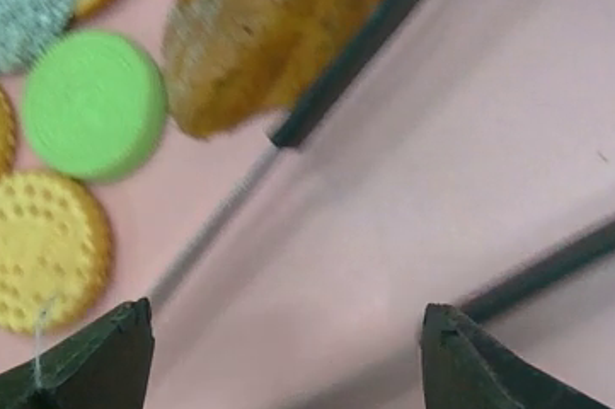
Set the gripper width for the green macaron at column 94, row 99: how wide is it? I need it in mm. Roughly 45 millimetres.
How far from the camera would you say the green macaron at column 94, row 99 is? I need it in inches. Estimated at 8.5 inches.
